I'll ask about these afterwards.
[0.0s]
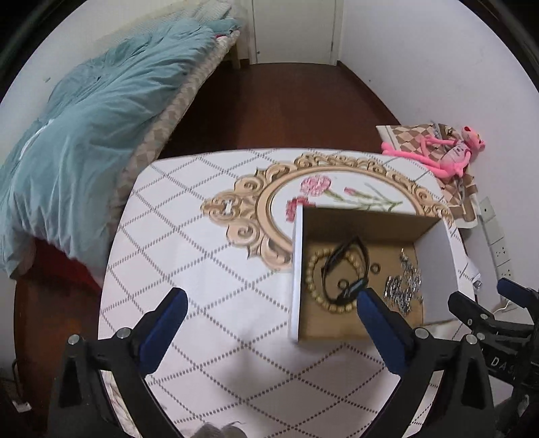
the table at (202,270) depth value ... 9.3 inches
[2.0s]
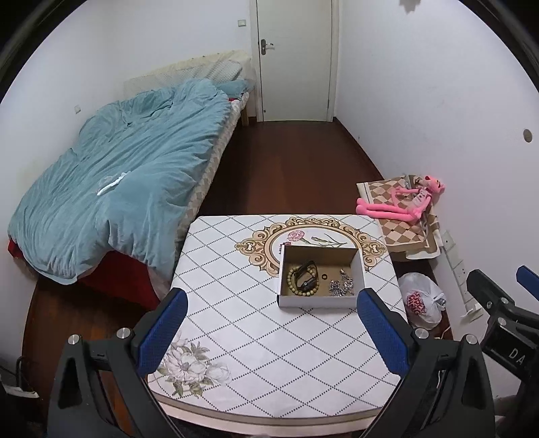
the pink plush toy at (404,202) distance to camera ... 37.1 inches
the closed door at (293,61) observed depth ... 66.1 inches
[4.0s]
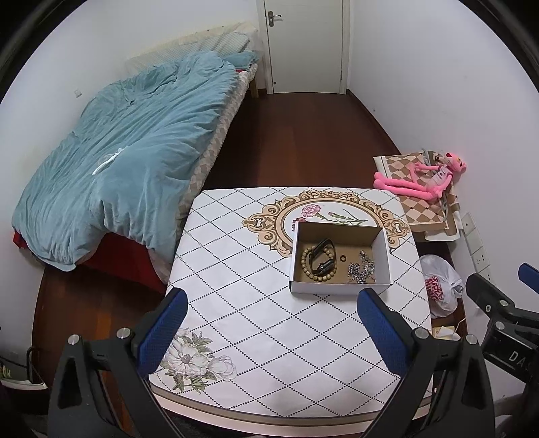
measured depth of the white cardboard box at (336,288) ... 13.2 inches
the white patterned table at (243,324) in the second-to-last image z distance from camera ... 16.0 inches
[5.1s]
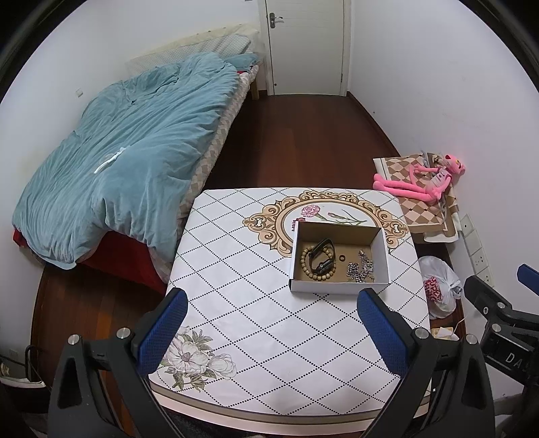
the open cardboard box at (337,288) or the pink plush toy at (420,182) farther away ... The pink plush toy
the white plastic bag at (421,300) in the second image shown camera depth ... 25.3 inches
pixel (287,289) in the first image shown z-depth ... 8.8 inches
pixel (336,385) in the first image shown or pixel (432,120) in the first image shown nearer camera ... Pixel (336,385) in the first image shown
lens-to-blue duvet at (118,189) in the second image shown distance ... 17.7 inches
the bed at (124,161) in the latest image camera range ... 16.2 inches
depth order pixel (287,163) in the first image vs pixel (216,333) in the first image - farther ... Pixel (287,163) in the first image
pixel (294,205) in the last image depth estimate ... 20.0 inches
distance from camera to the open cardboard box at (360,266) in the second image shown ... 16.6 inches
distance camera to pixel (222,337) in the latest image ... 13.5 inches
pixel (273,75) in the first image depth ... 58.3 inches
